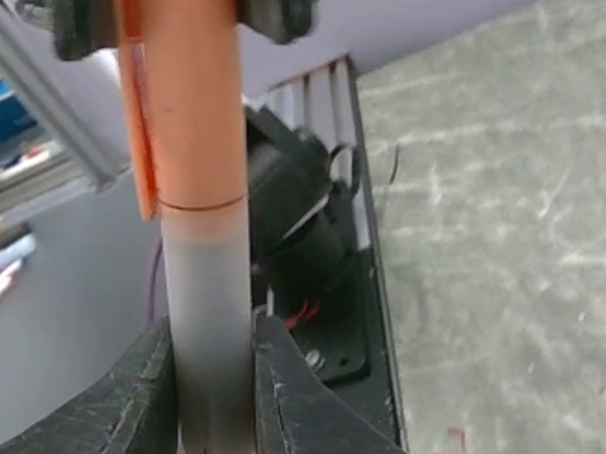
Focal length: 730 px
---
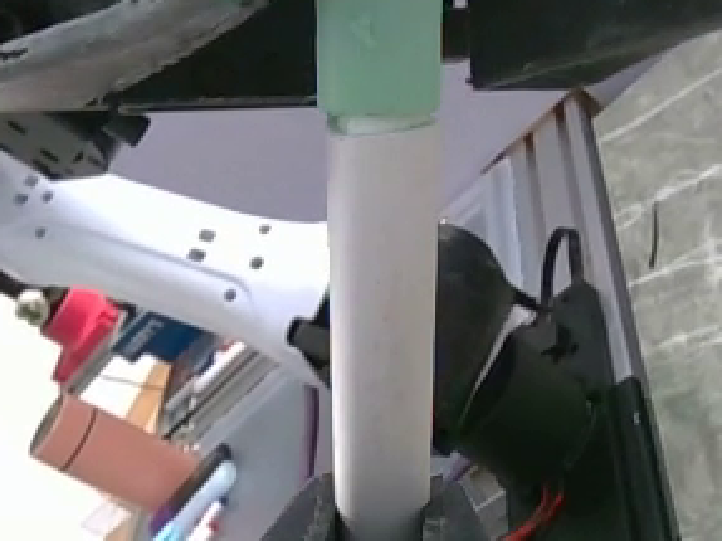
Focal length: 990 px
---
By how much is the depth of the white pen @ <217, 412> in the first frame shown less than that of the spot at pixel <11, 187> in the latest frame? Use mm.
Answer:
354 mm
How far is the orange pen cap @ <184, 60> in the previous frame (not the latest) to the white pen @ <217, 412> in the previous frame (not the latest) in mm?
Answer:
64 mm
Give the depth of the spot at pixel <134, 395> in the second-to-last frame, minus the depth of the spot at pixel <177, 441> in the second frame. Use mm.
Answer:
-894 mm
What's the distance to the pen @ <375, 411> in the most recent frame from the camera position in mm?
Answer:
119 mm
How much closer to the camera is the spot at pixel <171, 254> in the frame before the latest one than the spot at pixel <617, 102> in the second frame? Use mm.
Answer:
532 mm
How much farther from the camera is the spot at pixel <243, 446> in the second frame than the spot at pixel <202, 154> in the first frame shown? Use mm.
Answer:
725 mm
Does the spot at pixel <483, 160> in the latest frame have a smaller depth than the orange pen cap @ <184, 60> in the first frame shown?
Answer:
No
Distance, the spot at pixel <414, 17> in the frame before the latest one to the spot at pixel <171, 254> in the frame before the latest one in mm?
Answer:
669 mm
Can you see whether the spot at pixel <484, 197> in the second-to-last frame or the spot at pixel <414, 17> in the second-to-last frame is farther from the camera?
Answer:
The spot at pixel <414, 17> in the second-to-last frame
